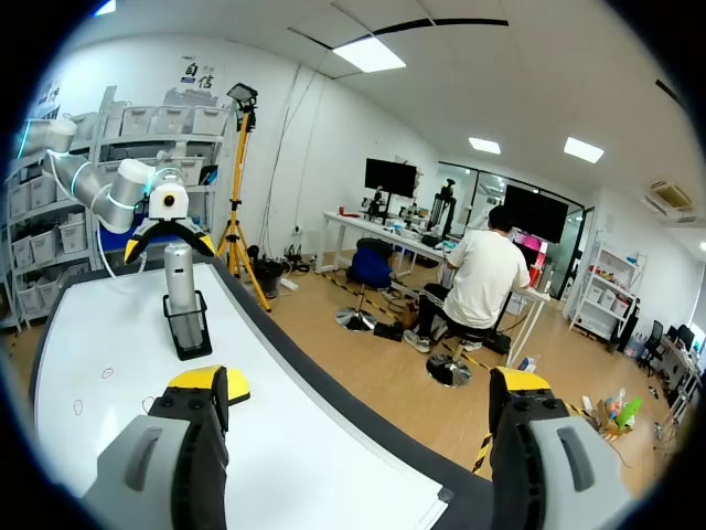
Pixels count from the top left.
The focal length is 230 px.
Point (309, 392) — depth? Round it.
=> 1 foot
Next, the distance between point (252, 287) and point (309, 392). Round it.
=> 6 feet
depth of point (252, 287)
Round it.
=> 7 feet
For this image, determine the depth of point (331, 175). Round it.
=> 10 feet
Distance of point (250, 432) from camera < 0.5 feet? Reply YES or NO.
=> NO
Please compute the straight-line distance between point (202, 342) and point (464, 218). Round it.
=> 20 feet
